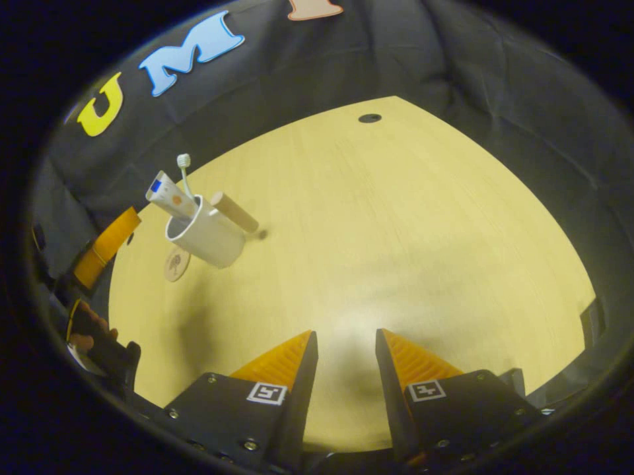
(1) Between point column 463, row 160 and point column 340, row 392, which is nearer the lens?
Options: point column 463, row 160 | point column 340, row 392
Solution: point column 340, row 392
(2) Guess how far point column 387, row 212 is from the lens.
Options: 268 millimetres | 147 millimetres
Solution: 268 millimetres
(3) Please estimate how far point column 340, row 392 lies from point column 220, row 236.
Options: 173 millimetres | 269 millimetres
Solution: 269 millimetres
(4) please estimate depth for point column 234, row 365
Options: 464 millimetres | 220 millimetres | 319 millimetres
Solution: 220 millimetres
